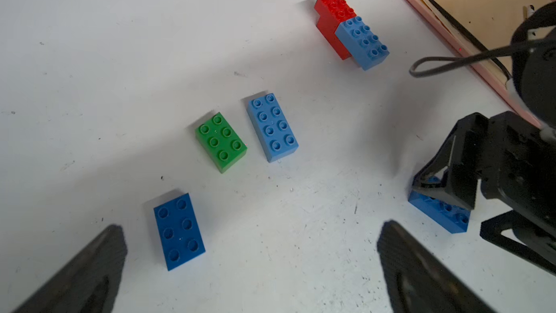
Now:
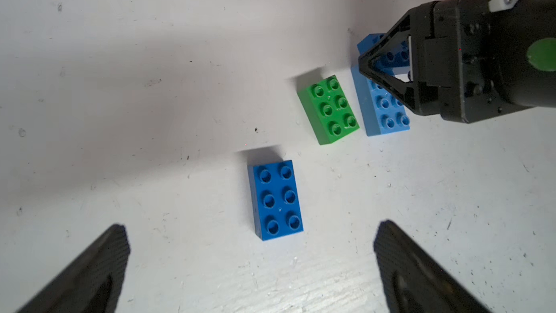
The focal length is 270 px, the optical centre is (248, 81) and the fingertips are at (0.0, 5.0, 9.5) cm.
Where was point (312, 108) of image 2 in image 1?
[205, 145]
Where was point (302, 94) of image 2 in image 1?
[197, 136]
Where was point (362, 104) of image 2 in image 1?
[257, 133]
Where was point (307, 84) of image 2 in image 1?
[197, 127]
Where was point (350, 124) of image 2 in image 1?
[236, 148]
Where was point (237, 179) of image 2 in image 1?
[147, 225]
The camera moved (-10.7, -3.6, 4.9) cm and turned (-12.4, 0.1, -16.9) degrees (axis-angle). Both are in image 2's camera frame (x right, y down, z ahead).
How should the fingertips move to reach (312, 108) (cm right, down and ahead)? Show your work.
In image 1: (205, 145)
Lens distortion: small
Without the rotation = (205, 145) rotated by (12.4, -0.1, 16.9) degrees = (198, 71)
Shift in x = 198 - 312 = -114 px
Pixels from centre = 198 - 248 = -50 px
Depth = (focal length * move right - pixels from centre * move ahead) / shift = (270 * (-10.7) - (-50) * 4.9) / (-114) = (-2889 - (-245)) / (-114) = -2644 / (-114) = 23.2 cm
Right of the camera = (x - centre x) * depth / focal length = (312 - 248) * 23.2 / 270 = 5.5 cm
Down from the camera = (y - centre y) * depth / focal length = (108 - 81) * 23.2 / 270 = 2.3 cm
Offset = (right, down, depth) - fingertips = (5.5, 2.3, 23.2) - (0.0, 5.0, 9.5) = (5.5, -2.7, 13.7) cm
Between the fingers? no
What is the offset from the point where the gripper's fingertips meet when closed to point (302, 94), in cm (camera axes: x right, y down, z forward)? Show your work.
In image 1: (197, 136)
Lens distortion: small
Without the rotation = (197, 136) rotated by (12.4, -0.1, 16.9) degrees = (192, 61)
Shift in x = 192 - 302 = -110 px
Pixels from centre = 192 - 248 = -56 px
Depth = (focal length * move right - pixels from centre * move ahead) / shift = (270 * (-10.7) - (-56) * 4.9) / (-110) = (-2889 - (-274.4)) / (-110) = -2614.6 / (-110) = 23.8 cm
Right of the camera ~ 4.8 cm
Down from the camera ~ 1.0 cm
Offset = (right, down, depth) - fingertips = (4.8, 1.0, 23.8) - (0.0, 5.0, 9.5) = (4.8, -4.0, 14.3) cm
Between the fingers? no
